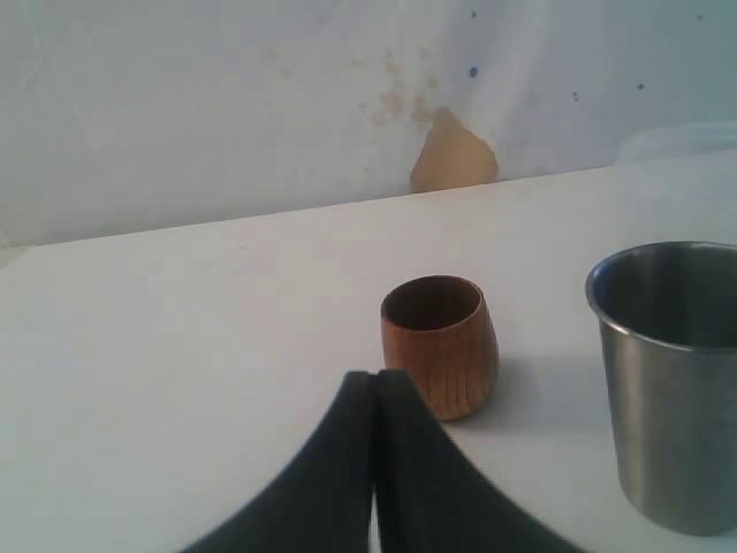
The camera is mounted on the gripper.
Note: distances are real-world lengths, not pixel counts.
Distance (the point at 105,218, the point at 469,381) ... 0.655 meters.
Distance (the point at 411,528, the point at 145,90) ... 0.748 meters.
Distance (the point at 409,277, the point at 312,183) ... 0.263 meters.
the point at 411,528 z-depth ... 0.065 meters.
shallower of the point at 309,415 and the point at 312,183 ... The point at 309,415.
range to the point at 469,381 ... 0.335 meters.
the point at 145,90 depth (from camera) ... 0.717 meters.
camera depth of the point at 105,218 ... 0.812 meters.
